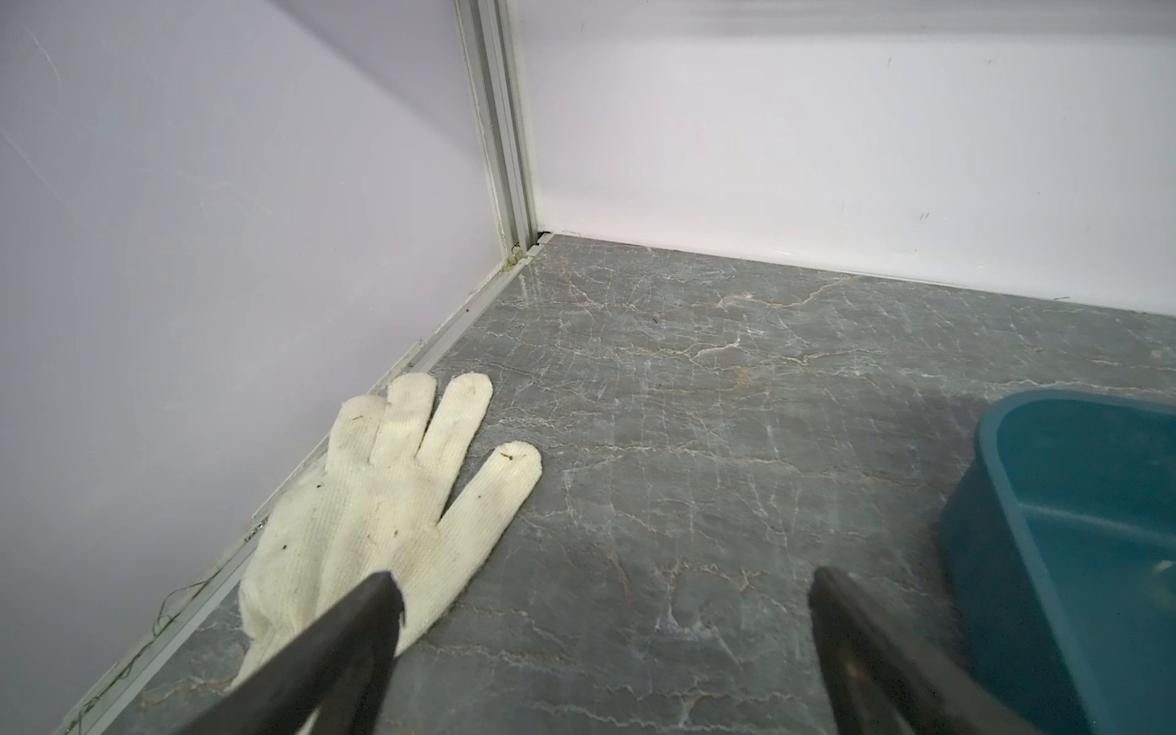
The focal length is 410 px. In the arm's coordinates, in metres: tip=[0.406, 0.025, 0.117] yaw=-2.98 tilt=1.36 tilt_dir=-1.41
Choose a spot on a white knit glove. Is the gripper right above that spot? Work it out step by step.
White knit glove: pixel (388, 503)
Spot straight below the gripper: (603, 727)
Error right in the image ≈ -0.115 m
Error up in the image ≈ 0.091 m
Image right, in the arm's axes = (cos(yaw), sin(yaw)) = (cos(-2.98), sin(-2.98)) = (-0.987, -0.161)
Image up, in the arm's axes = (-sin(yaw), cos(yaw)) = (0.161, -0.987)
Move = error right × image right + error up × image up = -0.115 × (-0.987, -0.161) + 0.091 × (0.161, -0.987) = (0.128, -0.071) m
New position = tip + move = (0.406, 0.025) + (0.128, -0.071) = (0.534, -0.046) m
Length of the move = √(0.128² + (-0.071)²) = 0.146 m
Lined up (within 0.02 m)? 0.146 ≥ 0.02, so no
